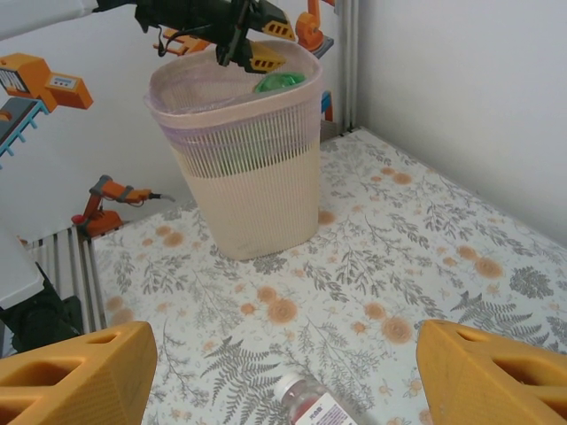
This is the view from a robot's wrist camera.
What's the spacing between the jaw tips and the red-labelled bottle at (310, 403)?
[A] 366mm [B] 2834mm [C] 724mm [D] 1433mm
[A]
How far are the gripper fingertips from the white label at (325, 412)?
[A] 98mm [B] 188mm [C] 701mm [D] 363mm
[D]
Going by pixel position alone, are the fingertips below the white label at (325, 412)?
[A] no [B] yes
[A]
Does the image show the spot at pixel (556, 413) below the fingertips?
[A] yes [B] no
[A]
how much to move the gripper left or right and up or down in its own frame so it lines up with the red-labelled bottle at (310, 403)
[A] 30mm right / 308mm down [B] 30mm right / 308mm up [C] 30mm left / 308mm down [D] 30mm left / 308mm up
[A]
